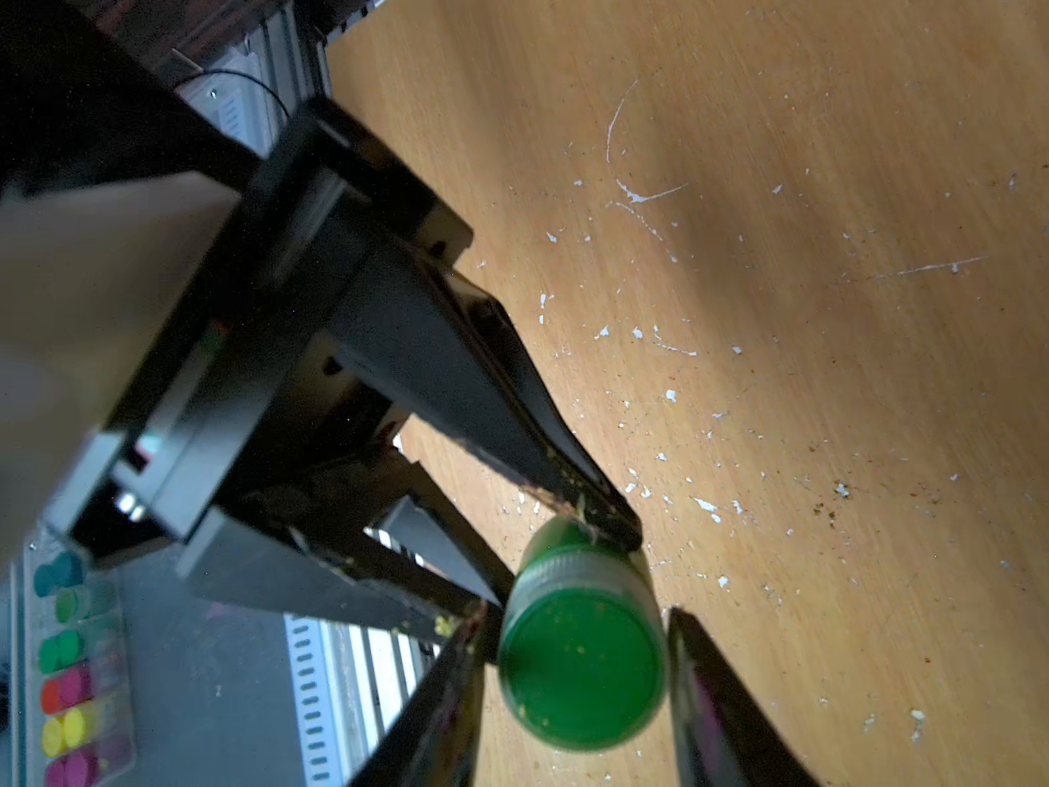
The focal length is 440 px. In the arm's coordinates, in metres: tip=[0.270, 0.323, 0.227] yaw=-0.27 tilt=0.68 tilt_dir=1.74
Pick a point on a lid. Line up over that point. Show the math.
Lid: at (581, 673)
Spot straight below the gripper: (567, 641)
Gap right in the picture ≈ 0.006 m
Gap up in the picture ≈ 0.000 m
Picture right, in the arm's axes = (cos(yaw), sin(yaw)) = (cos(-0.27), sin(-0.27)) = (0.964, -0.267)
Picture up, in the arm's axes = (-sin(yaw), cos(yaw)) = (0.267, 0.964)
Move = gap right * picture right + gap up * picture up = 0.006 * (0.964, -0.267) + 0.000 * (0.267, 0.964) = (0.006, -0.002) m
New position = tip + move = (0.270, 0.323) + (0.006, -0.002) = (0.276, 0.321) m
Length of the move = sqrt(0.006^2 + (-0.002)^2) = 0.006 m
Lined up before the move (within 0.02 m)? 0.006 < 0.02, so yes
